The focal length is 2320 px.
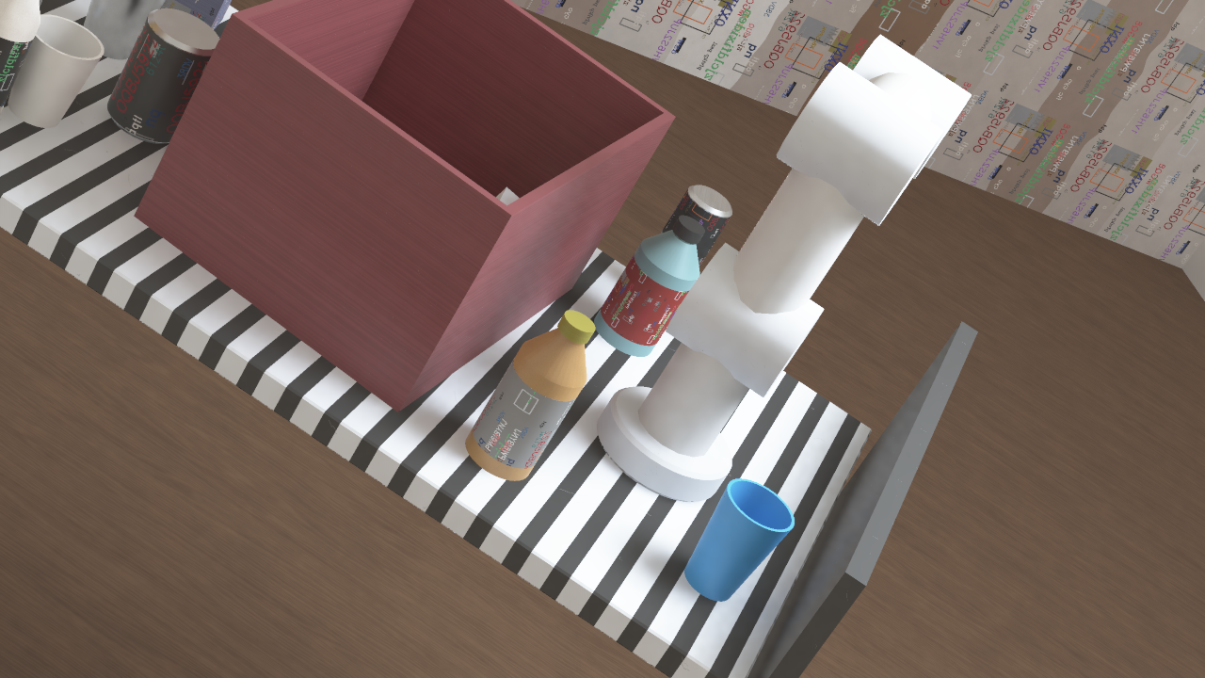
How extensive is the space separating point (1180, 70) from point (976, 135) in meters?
0.526

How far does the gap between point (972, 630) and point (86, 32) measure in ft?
7.499

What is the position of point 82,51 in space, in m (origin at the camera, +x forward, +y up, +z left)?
(2.129, 0.264, 0.478)

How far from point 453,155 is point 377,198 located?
0.411 metres

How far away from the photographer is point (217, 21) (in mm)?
2443

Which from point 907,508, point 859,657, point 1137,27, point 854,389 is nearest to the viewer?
point 859,657

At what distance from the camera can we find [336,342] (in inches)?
80.06

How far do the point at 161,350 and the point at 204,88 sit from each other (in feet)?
4.836

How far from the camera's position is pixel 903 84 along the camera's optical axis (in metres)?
2.183

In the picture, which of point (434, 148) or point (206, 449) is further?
point (206, 449)

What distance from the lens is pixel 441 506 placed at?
197.4cm

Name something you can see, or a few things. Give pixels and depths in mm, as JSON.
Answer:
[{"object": "bottle", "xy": [532, 399], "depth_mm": 1988}]

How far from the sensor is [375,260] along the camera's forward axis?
199.4 centimetres

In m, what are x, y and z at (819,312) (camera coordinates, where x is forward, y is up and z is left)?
(2.089, 0.024, -0.196)

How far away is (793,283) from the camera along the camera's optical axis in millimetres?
2052

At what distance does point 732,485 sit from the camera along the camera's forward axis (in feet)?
6.649

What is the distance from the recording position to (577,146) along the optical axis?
232.4cm

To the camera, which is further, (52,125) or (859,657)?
(859,657)
